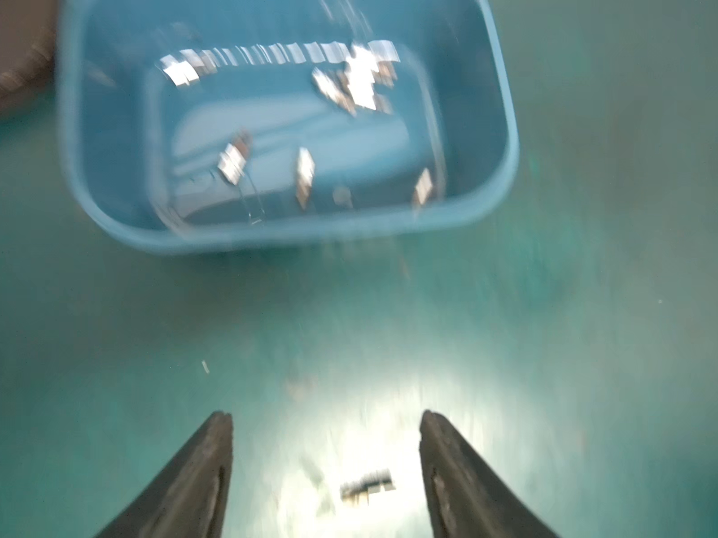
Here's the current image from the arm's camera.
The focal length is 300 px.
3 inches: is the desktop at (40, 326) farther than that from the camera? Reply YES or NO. YES
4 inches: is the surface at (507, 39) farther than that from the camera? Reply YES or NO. YES
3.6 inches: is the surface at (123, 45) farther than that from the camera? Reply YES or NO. YES
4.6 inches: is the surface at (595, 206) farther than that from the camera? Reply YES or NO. YES
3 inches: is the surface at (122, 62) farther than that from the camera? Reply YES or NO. YES
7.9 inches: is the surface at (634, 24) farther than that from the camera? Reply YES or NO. YES
